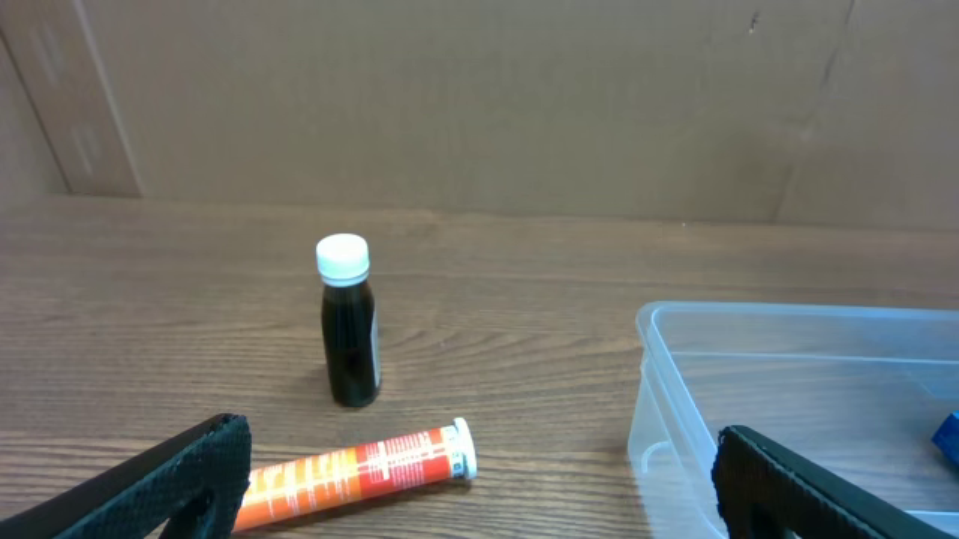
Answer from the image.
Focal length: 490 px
[request] How far is it, along the gripper's heading, from the fingertips to the orange tube?
[reply] approx. 112 mm
[request] Follow the gripper's pointing line: does it get within 40 mm of the white cap? True or false?
[reply] false
[request] Teleop check — nudging the hand 90 mm forward, would it still be short of the white cap? True or false?
[reply] true
[request] Is the container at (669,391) sitting left or right of the fingertips?
[reply] right
[request] Say the move that gets the fingers lined up with the orange tube.
[reply] left: 63 mm, down: 132 mm
